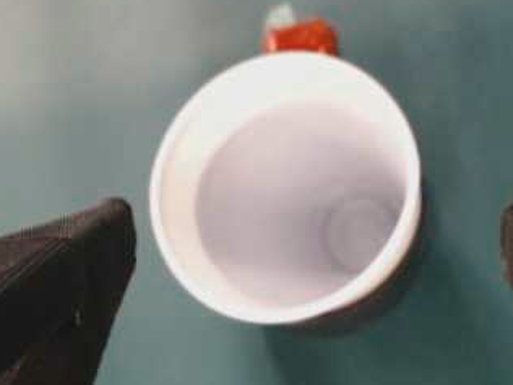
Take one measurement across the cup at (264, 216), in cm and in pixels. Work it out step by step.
True span ≈ 7.9 cm
Edge pixels: (192, 293), (385, 89)
Apparent span = √((385 − 192)² + (293 − 89)²) = 281 px
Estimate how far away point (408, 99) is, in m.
0.383
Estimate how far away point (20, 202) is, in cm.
38.6
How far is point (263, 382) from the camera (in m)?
0.363
